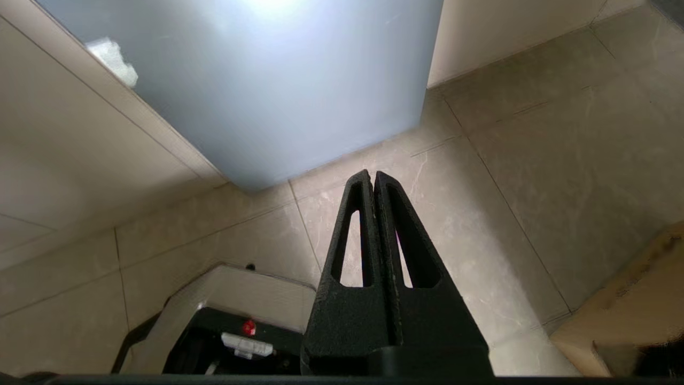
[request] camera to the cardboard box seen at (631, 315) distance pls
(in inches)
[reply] 29.0
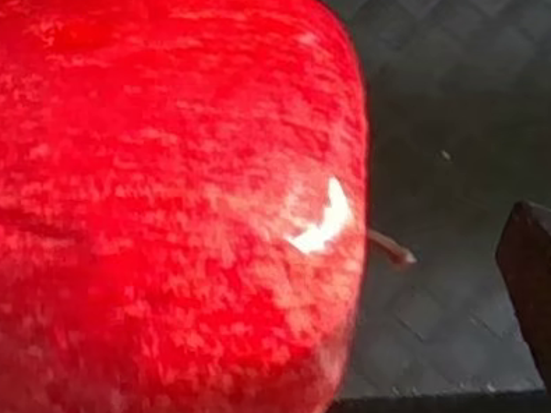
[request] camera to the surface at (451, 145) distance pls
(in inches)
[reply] 7.5
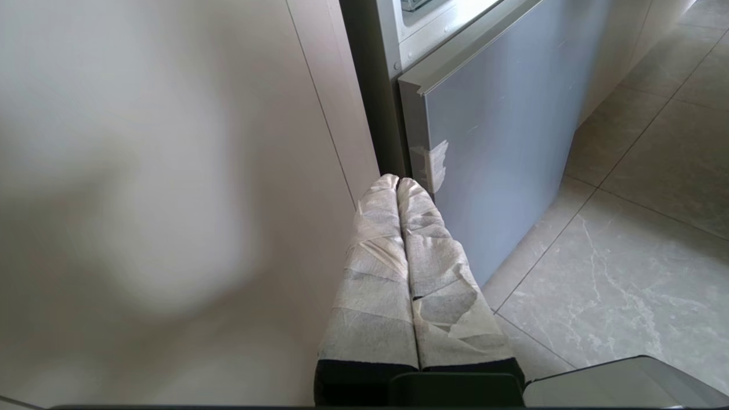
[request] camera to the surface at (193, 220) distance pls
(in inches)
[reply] 17.1
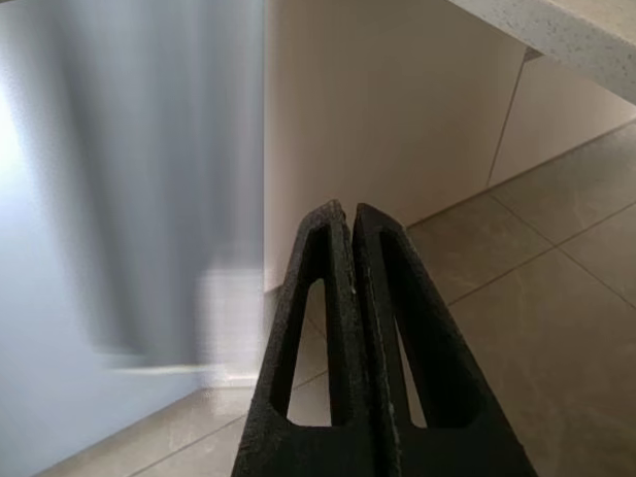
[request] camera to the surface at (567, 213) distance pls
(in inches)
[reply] 67.2
